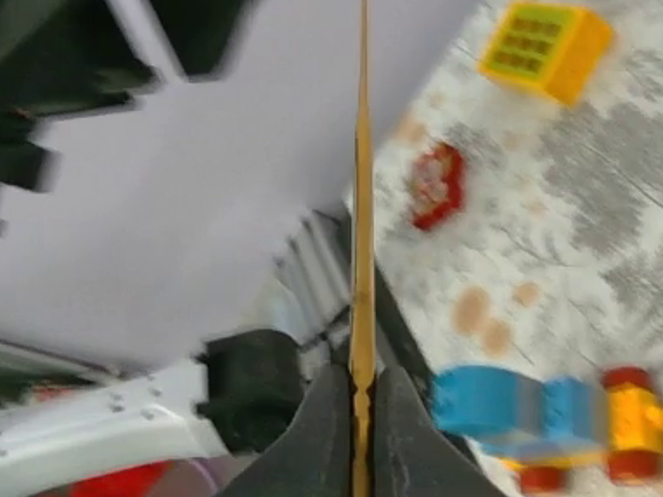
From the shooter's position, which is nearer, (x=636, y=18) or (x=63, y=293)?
(x=636, y=18)

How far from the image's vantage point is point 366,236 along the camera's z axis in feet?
0.555

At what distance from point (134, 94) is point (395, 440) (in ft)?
0.850

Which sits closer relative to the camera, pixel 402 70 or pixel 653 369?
pixel 653 369

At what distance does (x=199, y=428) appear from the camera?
0.531 metres

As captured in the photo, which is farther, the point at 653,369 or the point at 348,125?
the point at 348,125

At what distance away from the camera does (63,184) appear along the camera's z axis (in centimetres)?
76.3

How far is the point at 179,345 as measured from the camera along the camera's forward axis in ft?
3.001

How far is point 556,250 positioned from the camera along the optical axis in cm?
51.4

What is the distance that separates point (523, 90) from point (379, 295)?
21.6cm

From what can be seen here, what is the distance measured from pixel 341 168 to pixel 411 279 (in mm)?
226

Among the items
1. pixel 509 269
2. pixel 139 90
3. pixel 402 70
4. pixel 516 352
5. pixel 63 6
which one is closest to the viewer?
pixel 63 6

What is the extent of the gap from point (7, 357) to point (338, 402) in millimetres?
822

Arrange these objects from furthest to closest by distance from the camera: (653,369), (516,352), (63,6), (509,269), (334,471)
(509,269)
(516,352)
(653,369)
(63,6)
(334,471)

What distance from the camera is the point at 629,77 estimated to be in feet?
1.693

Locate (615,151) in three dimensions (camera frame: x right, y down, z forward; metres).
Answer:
(0.193, -0.065, 0.501)

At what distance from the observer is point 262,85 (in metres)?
0.759

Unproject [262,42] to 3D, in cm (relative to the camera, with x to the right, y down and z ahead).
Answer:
(-6.5, -19.7, 73.3)

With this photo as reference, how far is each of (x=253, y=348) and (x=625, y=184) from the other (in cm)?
28.4

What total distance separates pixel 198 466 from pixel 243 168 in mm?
351

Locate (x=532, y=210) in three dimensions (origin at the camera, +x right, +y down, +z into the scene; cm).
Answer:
(14.9, -2.8, 54.9)

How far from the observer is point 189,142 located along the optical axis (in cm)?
77.3

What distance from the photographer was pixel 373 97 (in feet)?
2.606
